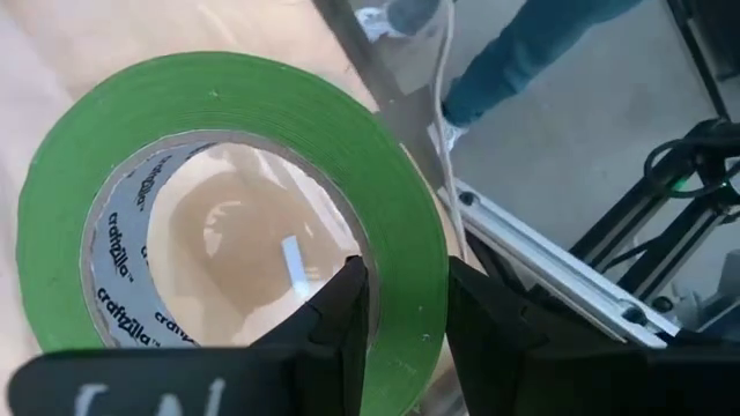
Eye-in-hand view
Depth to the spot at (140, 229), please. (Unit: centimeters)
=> About 11.7 cm.
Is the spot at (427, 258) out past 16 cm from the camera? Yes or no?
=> No.
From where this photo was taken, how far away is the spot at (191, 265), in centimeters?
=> About 21.4 cm.
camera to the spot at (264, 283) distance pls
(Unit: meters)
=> About 0.226 m.
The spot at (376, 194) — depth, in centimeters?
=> About 9.0 cm.
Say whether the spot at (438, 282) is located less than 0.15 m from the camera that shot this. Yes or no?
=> Yes.
